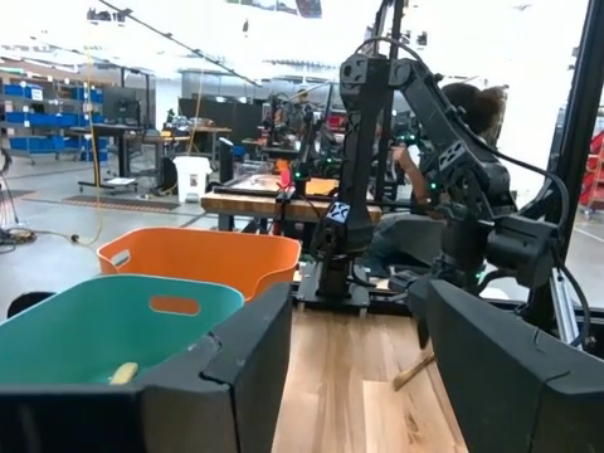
Find the real distance, not the image one, between the point at <64, 252> and the point at <266, 369>. Use meters. Answer: ~3.91m
Find the real distance, not the image one, between the point at <283, 223> and the point at <466, 30>. Use meters. Answer: ~4.10m
Find the real distance, not the image one, between the point at <320, 22> and the point at <170, 57>. Use meters. Answer: ~1.94m
Which is nearest the camera out of the point at <283, 223> and the point at <64, 252>? Answer: the point at <283, 223>
Could you check which is nearer to the camera, the point at <123, 432> or the point at <466, 30>? Answer: the point at <123, 432>
What depth does the camera see the point at <266, 369> at, in meters? Answer: ~0.08m
Distance of the point at <320, 22> from the lens, in meters? Answer: ~4.98m
Could you check if the point at <170, 57> is closer to the camera than 2.1m? Answer: nope
